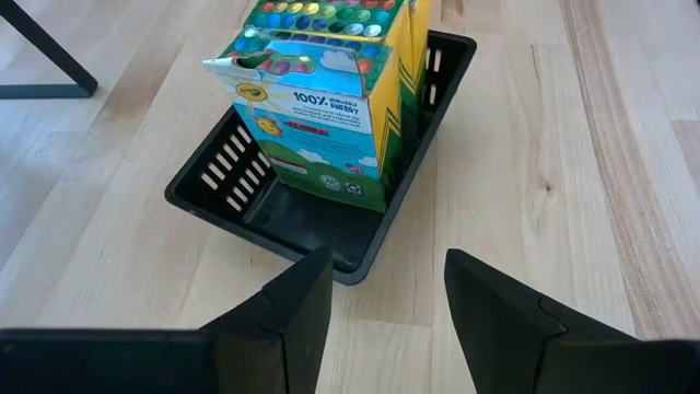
<question>Do we move right or left to line up with the black tray near <235, 181>?</question>
<answer>Left</answer>
<question>Still short of the black tray near <235, 181> after the jaws advance 4 centimeters straight ahead?</question>
<answer>Yes</answer>
